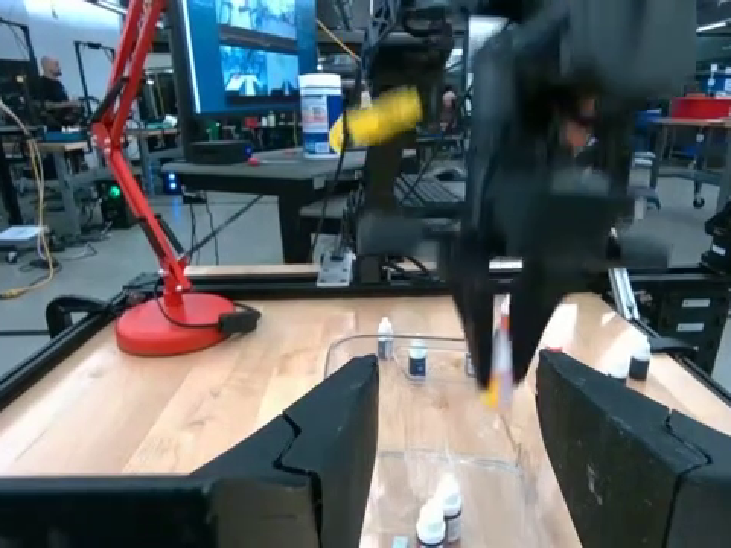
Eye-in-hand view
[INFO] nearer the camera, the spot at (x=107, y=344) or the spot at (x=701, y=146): spot at (x=107, y=344)
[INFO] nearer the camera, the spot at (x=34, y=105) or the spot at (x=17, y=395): spot at (x=17, y=395)
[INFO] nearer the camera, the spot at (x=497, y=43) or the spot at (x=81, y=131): spot at (x=497, y=43)
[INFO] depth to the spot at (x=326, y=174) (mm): 1135
